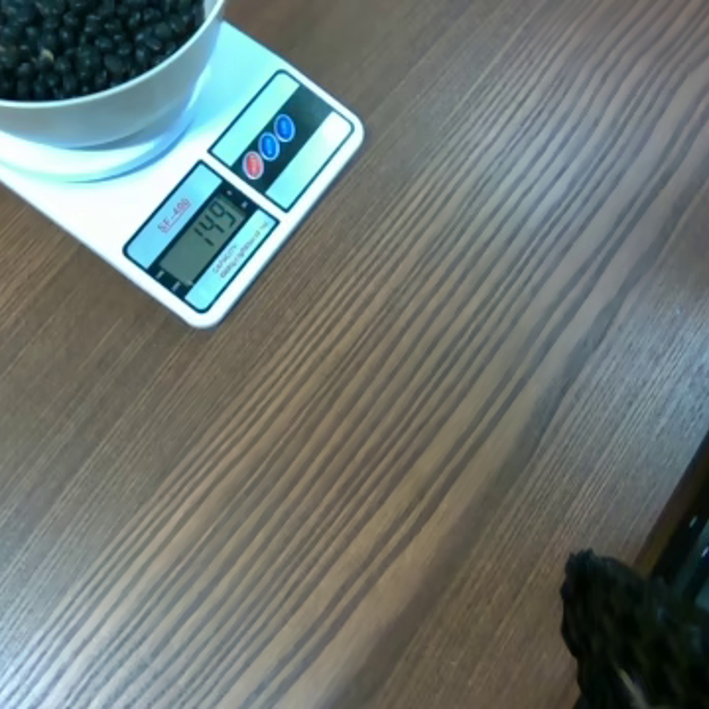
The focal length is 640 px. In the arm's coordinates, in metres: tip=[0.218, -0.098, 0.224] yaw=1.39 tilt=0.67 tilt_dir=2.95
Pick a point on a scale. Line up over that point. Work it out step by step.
Scale: pixel (310, 168)
Going straight down, the gripper lands at: (274, 522)
Offset right in the picture: about 0.016 m
Offset up in the picture: about 0.188 m
Picture right, in the arm's axes = (cos(yaw), sin(yaw)) = (cos(1.39), sin(1.39)) = (0.180, 0.984)
Picture up, in the arm's axes = (-sin(yaw), cos(yaw)) = (-0.984, 0.180)
Move = offset right * picture right + offset up * picture up = 0.016 * (0.180, 0.984) + 0.188 * (-0.984, 0.180) = (-0.182, 0.050) m
Goal = tip + move = (0.218, -0.098) + (-0.182, 0.050) = (0.036, -0.048) m
Length of the move = sqrt((-0.182)^2 + 0.050^2) = 0.189 m
Lined up before the move (within 0.02 m)? 0.189 >= 0.02, so no
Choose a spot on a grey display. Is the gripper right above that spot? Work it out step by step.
Grey display: pixel (207, 225)
Going straight down, the gripper lands at: (274, 522)
Offset right in the picture: about -0.038 m
Offset up in the picture: about 0.152 m
Picture right, in the arm's axes = (cos(yaw), sin(yaw)) = (cos(1.39), sin(1.39)) = (0.180, 0.984)
Picture up, in the arm's axes = (-sin(yaw), cos(yaw)) = (-0.984, 0.180)
Move = offset right * picture right + offset up * picture up = -0.038 * (0.180, 0.984) + 0.152 * (-0.984, 0.180) = (-0.156, -0.010) m
Goal = tip + move = (0.218, -0.098) + (-0.156, -0.010) = (0.062, -0.108) m
Length of the move = sqrt((-0.156)^2 + (-0.010)^2) = 0.156 m
Lined up (within 0.02 m)? 0.156 >= 0.02, so no
